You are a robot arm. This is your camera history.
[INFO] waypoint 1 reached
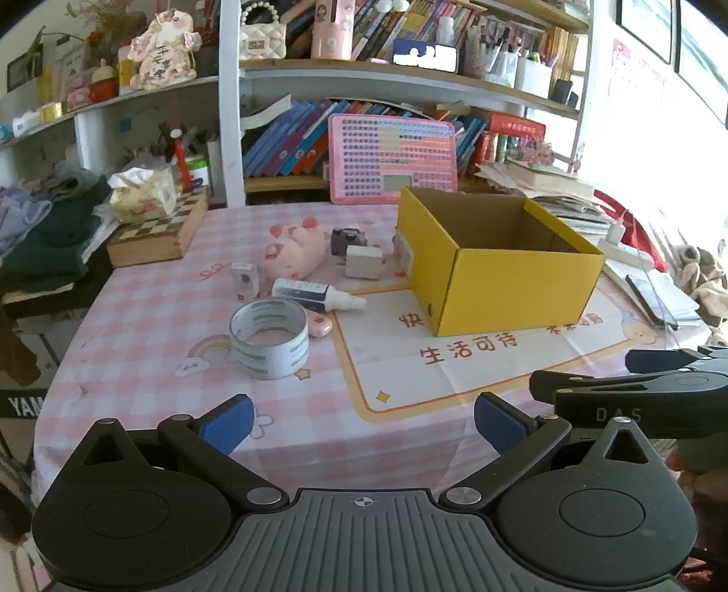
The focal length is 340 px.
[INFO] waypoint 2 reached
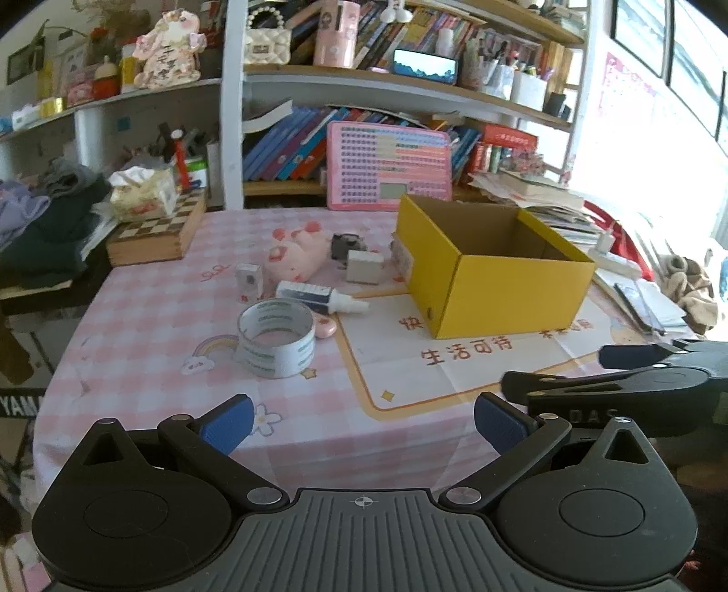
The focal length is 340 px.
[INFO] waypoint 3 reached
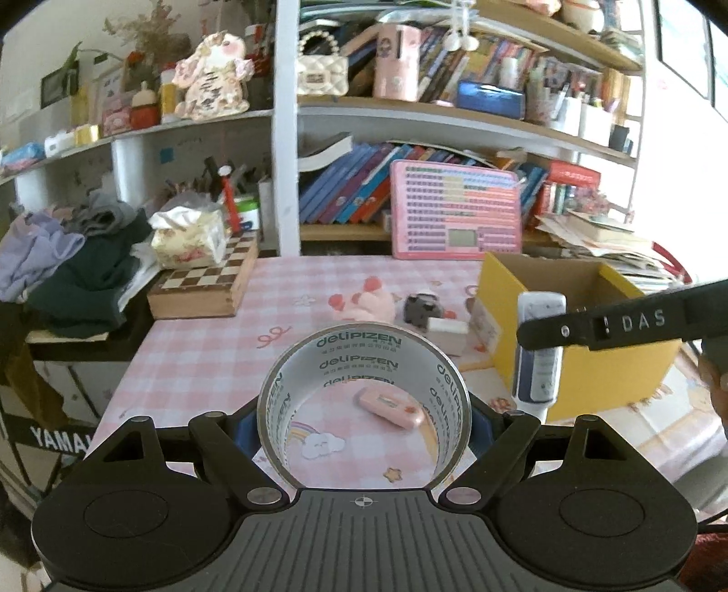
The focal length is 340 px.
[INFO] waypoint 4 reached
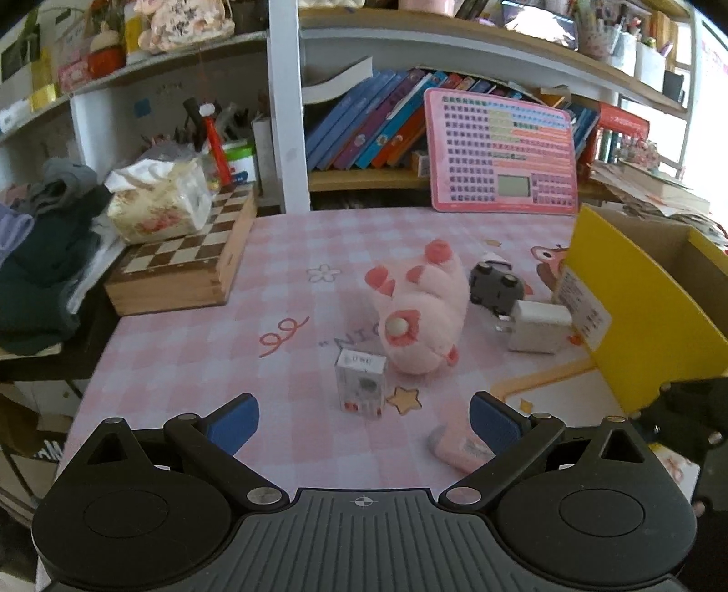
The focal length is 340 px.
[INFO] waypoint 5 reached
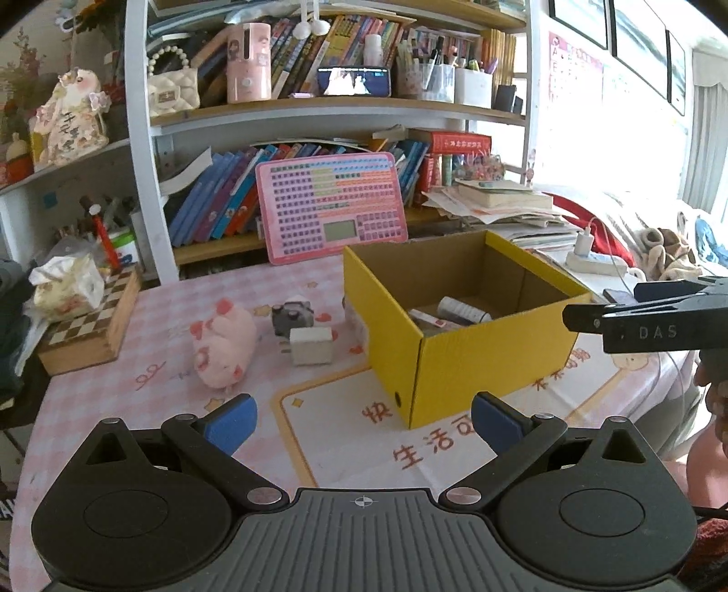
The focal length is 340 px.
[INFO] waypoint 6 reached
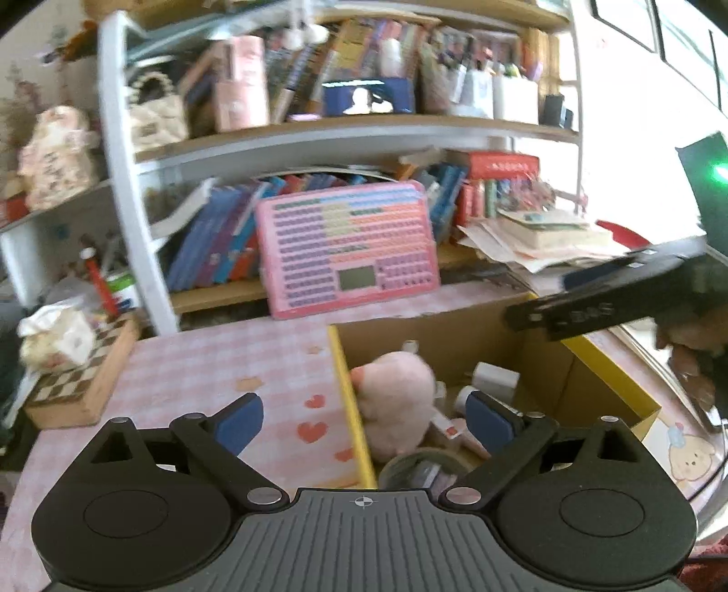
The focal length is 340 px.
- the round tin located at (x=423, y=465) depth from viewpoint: 11 inches.
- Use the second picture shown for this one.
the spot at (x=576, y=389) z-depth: 5 inches.
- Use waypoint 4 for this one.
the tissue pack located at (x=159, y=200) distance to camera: 13 inches.
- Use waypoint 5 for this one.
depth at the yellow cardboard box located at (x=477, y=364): 12 inches.
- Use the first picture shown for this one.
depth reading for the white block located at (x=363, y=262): 19 inches.
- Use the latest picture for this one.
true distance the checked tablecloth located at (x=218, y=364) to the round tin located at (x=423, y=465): 14 inches.
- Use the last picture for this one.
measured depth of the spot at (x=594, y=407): 11 inches.
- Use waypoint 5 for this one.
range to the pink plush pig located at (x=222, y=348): 14 inches.
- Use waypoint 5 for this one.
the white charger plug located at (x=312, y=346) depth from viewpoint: 16 inches.
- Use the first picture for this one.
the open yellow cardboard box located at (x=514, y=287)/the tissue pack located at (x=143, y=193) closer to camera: The open yellow cardboard box.
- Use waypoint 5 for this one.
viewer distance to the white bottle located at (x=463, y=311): 18 inches.
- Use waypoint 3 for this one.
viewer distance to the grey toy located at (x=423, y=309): 19 inches.
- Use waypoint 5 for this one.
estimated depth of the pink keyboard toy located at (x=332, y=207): 28 inches.
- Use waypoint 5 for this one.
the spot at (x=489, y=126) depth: 40 inches.
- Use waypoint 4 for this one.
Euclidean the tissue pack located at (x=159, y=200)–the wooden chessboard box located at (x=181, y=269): 4 inches.
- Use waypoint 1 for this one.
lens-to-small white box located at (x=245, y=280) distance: 16 inches.
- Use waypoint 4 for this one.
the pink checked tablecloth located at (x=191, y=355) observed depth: 11 inches.
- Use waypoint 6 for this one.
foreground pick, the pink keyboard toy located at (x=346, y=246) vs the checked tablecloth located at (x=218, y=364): The checked tablecloth.
